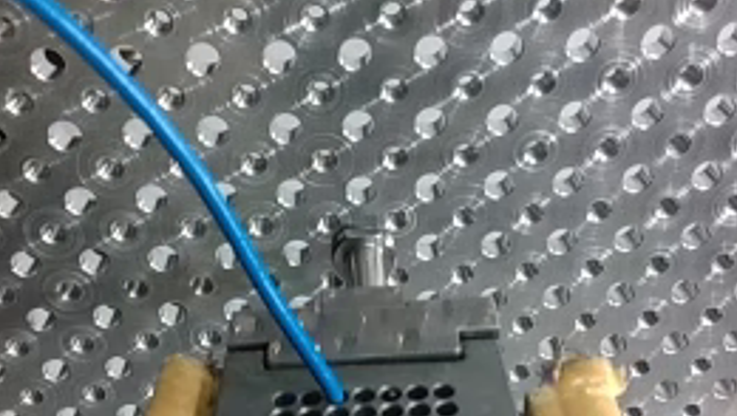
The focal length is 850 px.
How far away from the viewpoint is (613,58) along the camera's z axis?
0.229 m

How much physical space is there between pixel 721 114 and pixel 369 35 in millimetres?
100

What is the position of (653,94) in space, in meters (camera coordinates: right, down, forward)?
(0.077, -0.031, 0.235)

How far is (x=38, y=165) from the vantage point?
23.9 centimetres

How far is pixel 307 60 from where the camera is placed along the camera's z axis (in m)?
0.228

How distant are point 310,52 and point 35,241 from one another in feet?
0.325

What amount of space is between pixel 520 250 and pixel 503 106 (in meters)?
0.047

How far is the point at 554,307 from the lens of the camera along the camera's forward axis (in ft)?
0.873

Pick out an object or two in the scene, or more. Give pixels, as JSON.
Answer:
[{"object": "blue cable", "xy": [140, 103]}, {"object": "grey connector", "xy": [361, 397]}]

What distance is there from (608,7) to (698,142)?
4.9cm

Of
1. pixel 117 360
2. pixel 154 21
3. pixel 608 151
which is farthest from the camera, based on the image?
pixel 117 360

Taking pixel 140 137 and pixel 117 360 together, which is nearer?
pixel 140 137

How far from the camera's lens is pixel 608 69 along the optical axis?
0.231m

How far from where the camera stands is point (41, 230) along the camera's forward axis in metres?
0.249

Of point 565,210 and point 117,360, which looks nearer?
point 565,210

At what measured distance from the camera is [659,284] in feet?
0.864

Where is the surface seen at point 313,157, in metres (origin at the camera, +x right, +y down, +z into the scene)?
(-0.015, -0.014, 0.240)

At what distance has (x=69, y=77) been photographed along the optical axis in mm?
228
